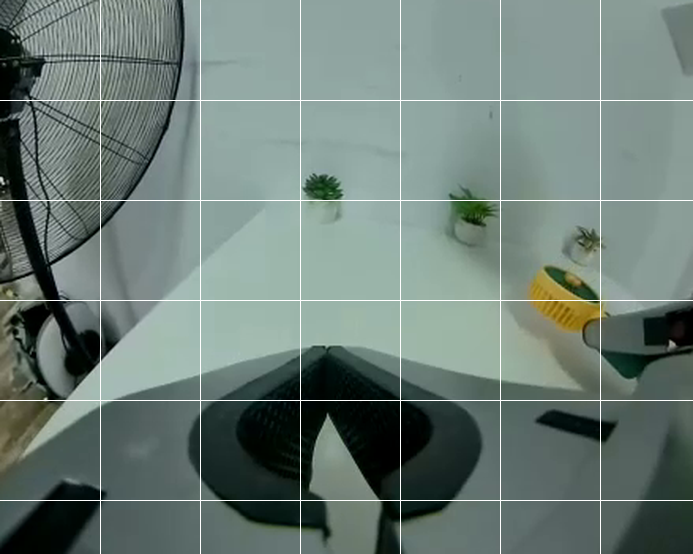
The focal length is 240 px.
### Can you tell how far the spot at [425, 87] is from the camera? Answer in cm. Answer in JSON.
{"estimate_cm": 33.6}

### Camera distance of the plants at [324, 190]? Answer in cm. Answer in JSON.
{"estimate_cm": 37.9}

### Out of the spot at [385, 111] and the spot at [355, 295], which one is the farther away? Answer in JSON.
{"estimate": "spot at [385, 111]"}

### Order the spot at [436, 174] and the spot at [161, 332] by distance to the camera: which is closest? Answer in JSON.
{"estimate": "spot at [161, 332]"}

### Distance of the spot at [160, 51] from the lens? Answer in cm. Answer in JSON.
{"estimate_cm": 26.0}

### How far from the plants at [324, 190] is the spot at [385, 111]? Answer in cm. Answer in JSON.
{"estimate_cm": 18.5}

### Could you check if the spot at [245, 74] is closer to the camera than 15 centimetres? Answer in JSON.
{"estimate": false}

